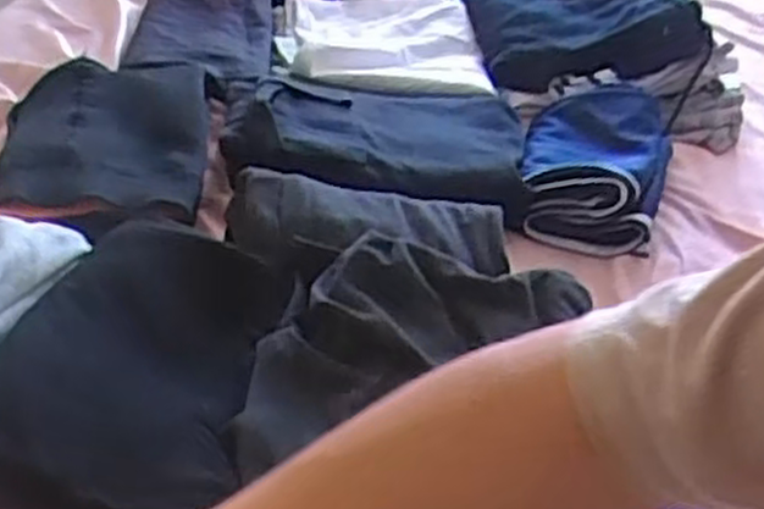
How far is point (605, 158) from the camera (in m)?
1.003
